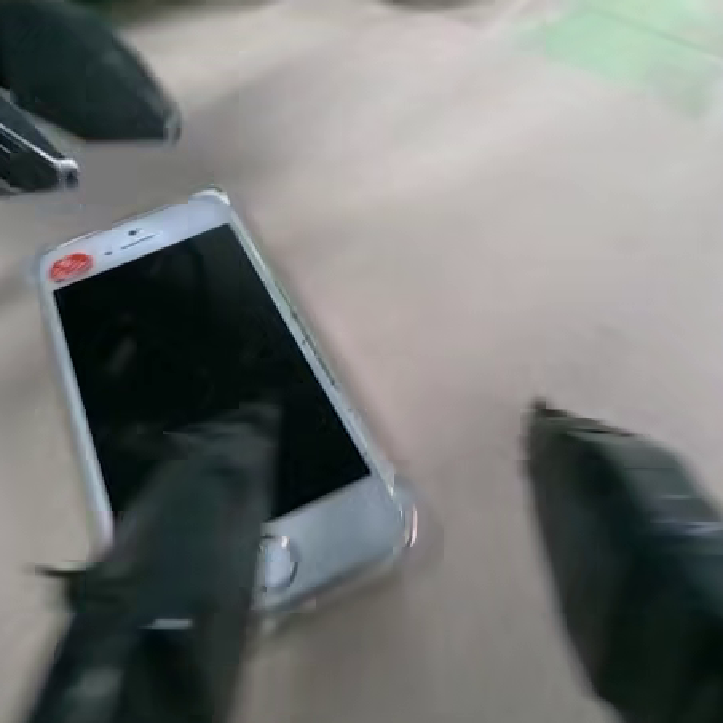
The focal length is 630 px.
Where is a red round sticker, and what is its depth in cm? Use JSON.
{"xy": [74, 264], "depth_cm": 17.0}
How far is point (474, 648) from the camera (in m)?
0.101
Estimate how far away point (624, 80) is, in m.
0.194
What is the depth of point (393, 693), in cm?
9.7
